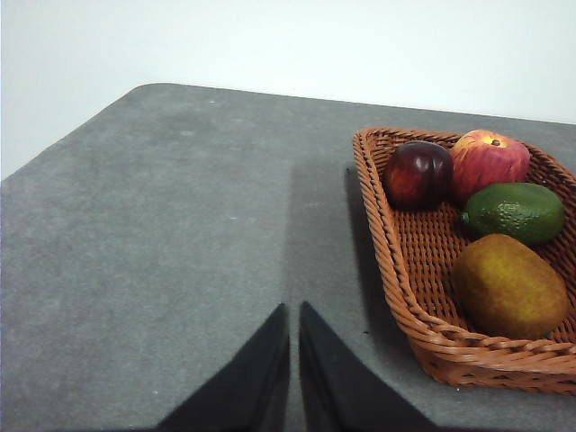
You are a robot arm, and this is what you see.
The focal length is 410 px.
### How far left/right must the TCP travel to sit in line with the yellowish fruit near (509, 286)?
right by 129mm

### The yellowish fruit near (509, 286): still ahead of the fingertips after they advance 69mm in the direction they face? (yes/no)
yes

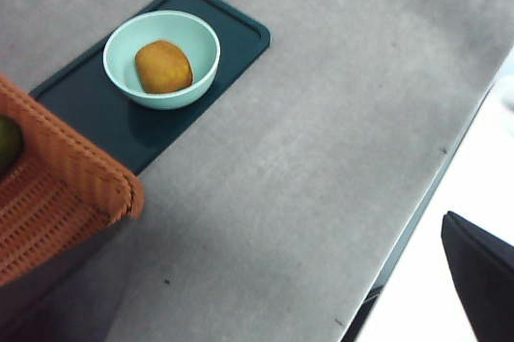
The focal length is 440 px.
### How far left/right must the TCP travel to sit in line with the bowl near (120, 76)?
left by 189mm

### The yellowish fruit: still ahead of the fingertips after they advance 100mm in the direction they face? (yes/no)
yes

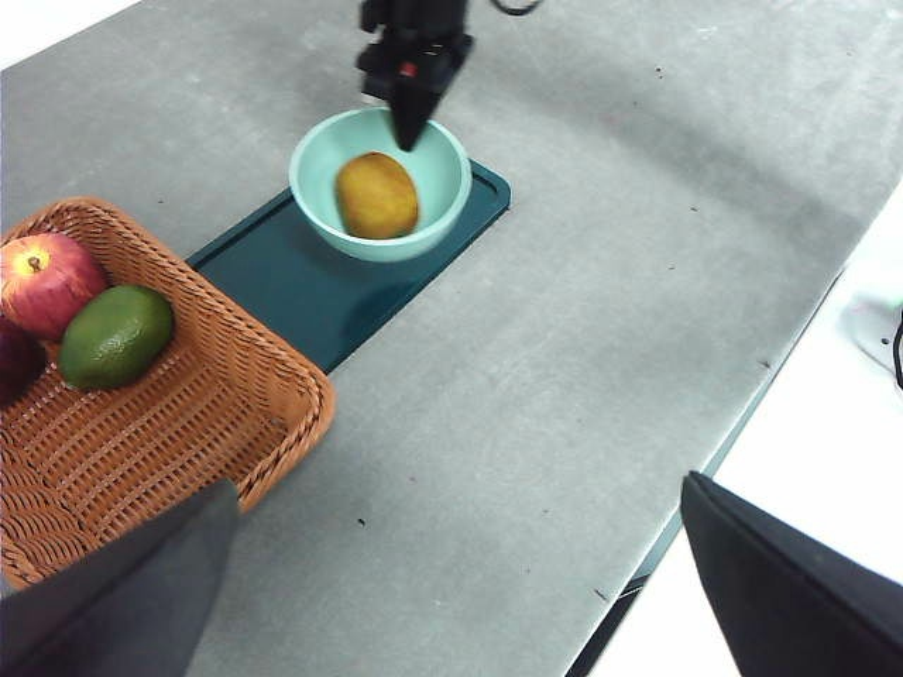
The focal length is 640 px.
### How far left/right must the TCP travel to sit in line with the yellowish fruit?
left by 67mm

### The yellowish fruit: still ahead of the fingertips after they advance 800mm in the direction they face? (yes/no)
no

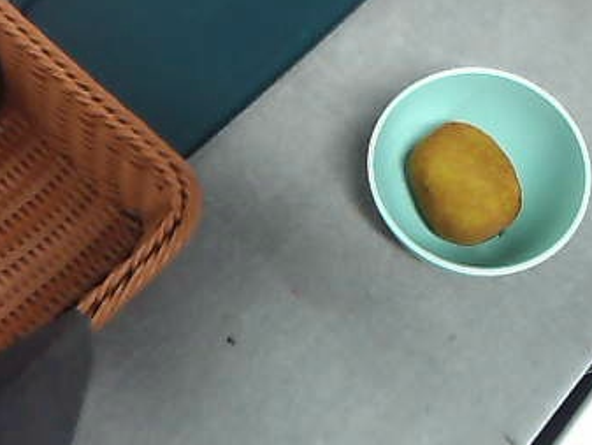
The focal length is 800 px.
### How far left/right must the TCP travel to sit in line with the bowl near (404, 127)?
right by 19mm

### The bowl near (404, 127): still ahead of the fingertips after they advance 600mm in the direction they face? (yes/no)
no

